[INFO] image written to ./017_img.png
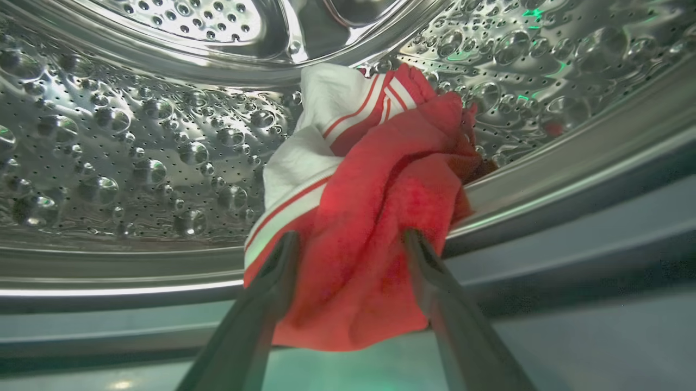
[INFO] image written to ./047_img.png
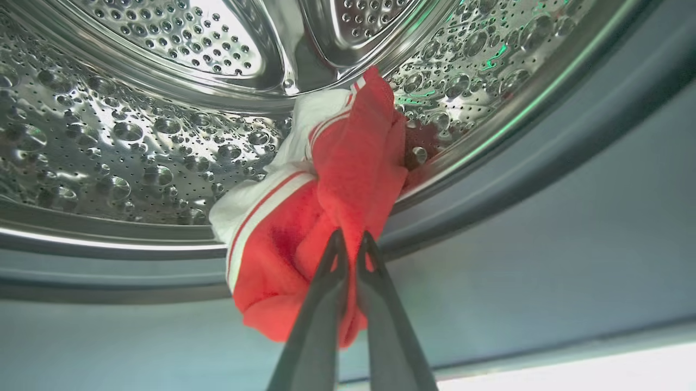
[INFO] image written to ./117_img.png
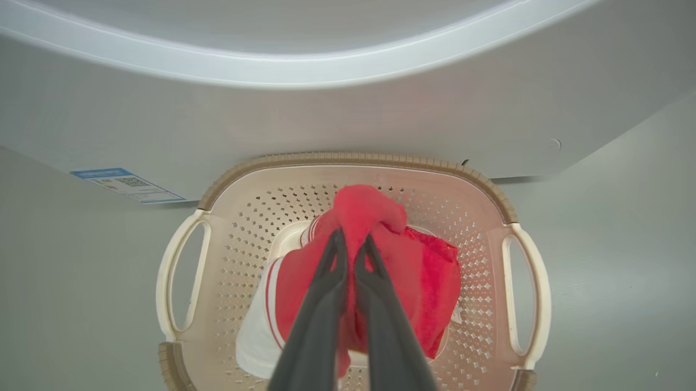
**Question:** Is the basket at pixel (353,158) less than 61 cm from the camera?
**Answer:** yes

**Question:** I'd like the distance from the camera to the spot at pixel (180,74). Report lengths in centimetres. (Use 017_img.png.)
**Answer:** The spot at pixel (180,74) sits about 26.9 cm away.

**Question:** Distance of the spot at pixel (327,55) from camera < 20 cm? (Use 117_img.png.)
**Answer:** yes

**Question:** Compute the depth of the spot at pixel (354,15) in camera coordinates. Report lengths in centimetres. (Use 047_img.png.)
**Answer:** 28.6 cm.

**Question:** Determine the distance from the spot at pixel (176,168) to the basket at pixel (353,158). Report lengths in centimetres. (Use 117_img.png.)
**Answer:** The distance is about 18.7 cm.

